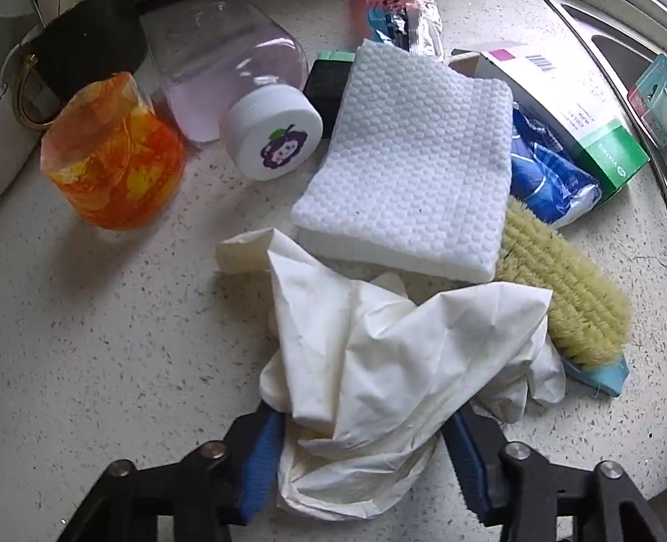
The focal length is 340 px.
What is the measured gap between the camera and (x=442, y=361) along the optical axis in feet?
0.294

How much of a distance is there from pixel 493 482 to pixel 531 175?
117 mm

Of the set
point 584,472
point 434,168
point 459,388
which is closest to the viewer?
point 584,472

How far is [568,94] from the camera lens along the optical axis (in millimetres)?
134

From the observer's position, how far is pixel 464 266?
9.8 cm

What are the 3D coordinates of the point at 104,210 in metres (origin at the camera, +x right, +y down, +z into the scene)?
(-0.098, -0.028, 0.116)

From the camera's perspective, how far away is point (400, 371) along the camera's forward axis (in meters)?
0.086

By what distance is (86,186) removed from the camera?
102mm

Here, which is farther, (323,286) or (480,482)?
(323,286)

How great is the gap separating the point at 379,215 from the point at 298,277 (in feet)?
0.116

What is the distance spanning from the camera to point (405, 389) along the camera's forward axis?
86 mm

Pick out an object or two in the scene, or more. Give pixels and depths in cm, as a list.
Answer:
- scrub brush (565, 288): 10.0 cm
- crumpled white gloves (390, 363): 8.6 cm
- worktop (85, 358): 12.3 cm

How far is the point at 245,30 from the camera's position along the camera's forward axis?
4.94 inches

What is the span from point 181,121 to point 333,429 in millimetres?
134

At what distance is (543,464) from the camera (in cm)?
5.8

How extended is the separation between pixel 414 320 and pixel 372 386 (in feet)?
0.070

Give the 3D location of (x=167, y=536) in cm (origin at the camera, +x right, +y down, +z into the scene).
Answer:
(-7.8, 11.4, 9.8)

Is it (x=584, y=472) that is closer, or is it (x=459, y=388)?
(x=584, y=472)
